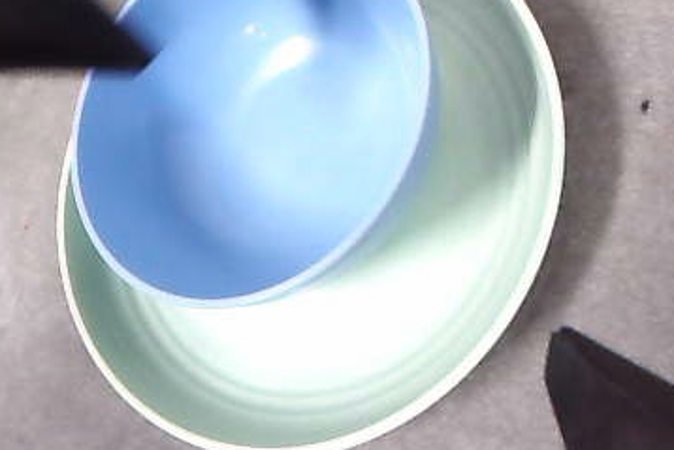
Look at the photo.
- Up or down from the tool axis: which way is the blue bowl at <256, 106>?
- Down
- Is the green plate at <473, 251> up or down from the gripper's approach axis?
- Down
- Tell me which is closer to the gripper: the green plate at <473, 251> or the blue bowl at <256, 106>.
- The green plate
